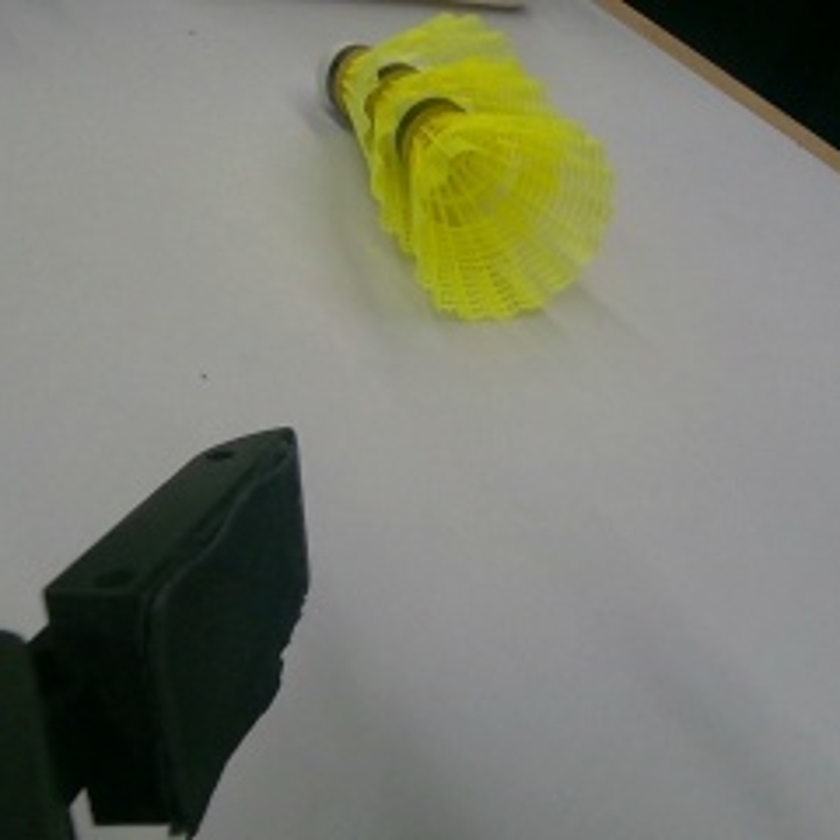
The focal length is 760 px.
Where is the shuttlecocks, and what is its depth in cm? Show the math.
Location: (477, 166)
Endpoints: (380, 222), (553, 110)
Apparent size = √((553 - 380)² + (222 - 110)²) = 206 px
Actual size ≈ 6.1 cm
Distance = focal length × actual size / apparent size = 760 × 6.1 / 206 = 22.5 cm
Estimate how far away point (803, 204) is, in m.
0.377
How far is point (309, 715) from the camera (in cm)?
13.9
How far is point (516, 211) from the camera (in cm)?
23.9
